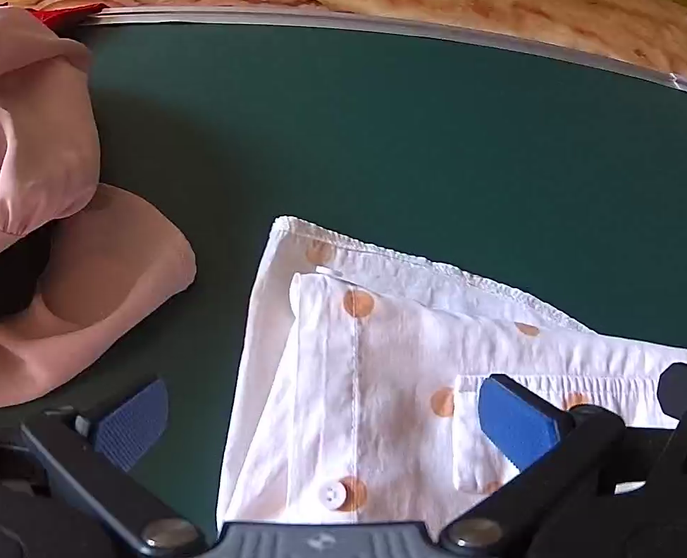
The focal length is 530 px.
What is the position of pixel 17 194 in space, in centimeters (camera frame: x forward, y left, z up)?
(17.9, 13.0, 3.3)

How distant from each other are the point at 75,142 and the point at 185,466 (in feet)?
0.502

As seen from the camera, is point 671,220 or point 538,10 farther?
point 538,10

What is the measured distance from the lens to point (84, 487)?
0.217 ft

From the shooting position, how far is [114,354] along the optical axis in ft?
0.709

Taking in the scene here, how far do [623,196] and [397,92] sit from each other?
173mm

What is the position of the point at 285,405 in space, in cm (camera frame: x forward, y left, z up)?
(19.3, 2.2, -4.8)

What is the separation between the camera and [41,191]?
0.187 m

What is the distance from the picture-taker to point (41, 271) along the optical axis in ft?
0.708

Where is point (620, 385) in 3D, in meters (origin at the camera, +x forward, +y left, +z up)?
(0.224, -0.133, -0.052)

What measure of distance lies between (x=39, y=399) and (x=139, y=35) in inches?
10.46

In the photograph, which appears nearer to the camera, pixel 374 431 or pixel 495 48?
pixel 374 431

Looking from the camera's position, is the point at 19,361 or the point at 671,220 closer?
the point at 19,361

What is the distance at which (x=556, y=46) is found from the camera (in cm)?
40.6

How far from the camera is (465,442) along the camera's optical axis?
202 millimetres

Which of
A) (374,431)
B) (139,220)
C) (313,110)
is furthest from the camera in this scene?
(313,110)

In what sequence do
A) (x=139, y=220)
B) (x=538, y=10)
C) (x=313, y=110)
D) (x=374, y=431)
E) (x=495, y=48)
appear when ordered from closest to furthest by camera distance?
1. (x=374, y=431)
2. (x=139, y=220)
3. (x=313, y=110)
4. (x=495, y=48)
5. (x=538, y=10)

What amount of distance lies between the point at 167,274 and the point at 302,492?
0.365ft

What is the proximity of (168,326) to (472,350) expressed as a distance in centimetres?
13.5

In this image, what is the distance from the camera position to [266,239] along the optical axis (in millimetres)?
259

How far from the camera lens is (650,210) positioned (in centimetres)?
32.2

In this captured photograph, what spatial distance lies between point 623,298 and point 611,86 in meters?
0.227

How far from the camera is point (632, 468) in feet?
0.266
